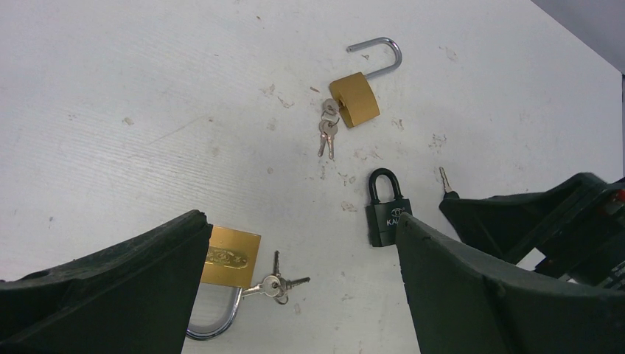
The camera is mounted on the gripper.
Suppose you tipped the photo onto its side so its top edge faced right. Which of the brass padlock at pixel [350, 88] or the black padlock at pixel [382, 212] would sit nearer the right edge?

the brass padlock

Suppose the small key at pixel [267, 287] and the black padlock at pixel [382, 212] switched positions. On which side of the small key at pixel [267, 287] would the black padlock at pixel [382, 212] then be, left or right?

left

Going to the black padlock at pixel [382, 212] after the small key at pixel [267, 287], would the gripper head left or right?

right

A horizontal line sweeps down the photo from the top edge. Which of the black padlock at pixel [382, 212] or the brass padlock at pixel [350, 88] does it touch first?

the brass padlock

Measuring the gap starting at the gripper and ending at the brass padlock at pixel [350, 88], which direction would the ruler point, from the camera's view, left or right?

right

